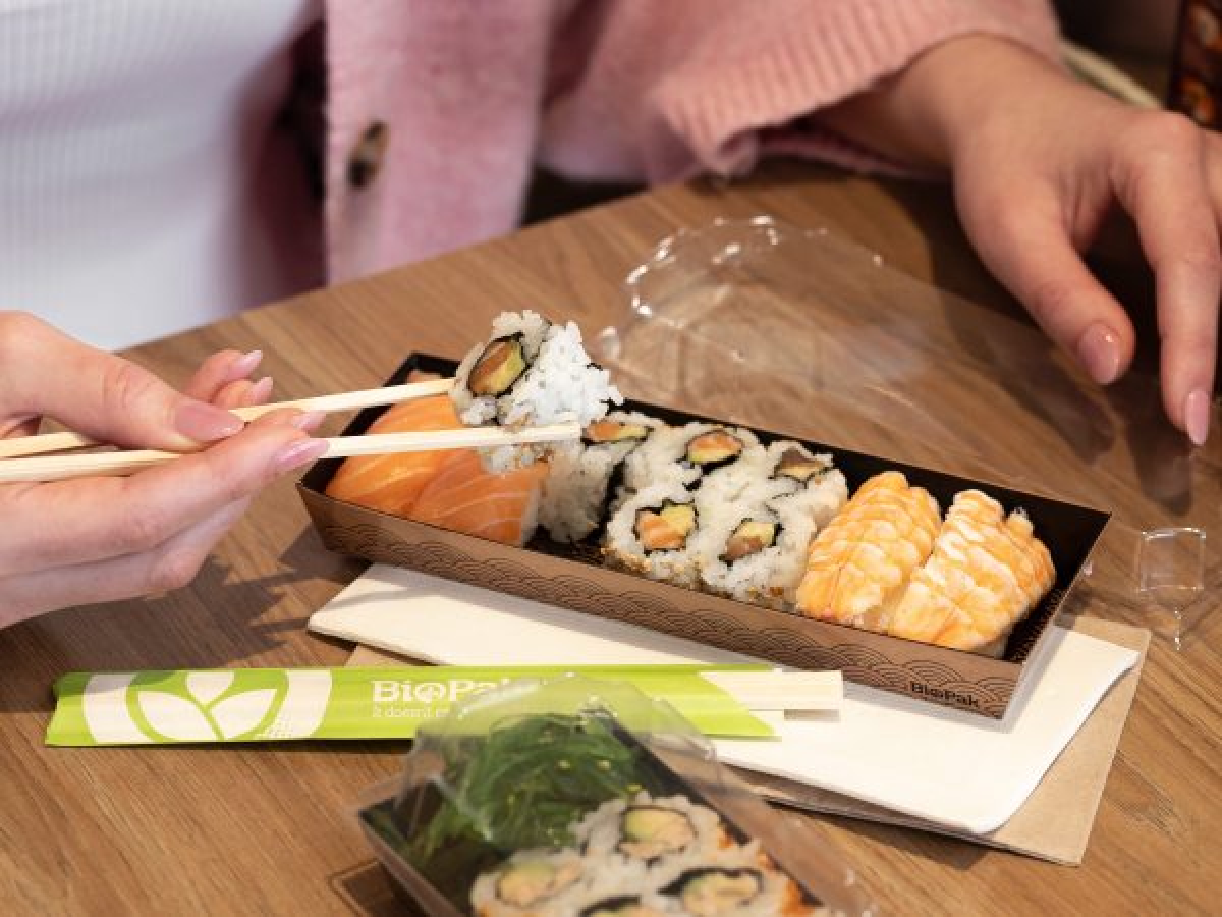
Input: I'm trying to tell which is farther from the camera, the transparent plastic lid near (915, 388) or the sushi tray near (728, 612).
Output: The transparent plastic lid is farther.
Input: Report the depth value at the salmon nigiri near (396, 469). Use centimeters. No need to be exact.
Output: The camera is 63 cm from the salmon nigiri near (396, 469).
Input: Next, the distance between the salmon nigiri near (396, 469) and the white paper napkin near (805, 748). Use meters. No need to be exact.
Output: My estimate is 0.14 m.
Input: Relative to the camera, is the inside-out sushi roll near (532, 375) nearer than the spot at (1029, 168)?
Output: yes
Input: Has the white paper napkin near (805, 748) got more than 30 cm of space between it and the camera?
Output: yes
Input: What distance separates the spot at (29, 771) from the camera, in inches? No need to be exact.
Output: 23 in from the camera.
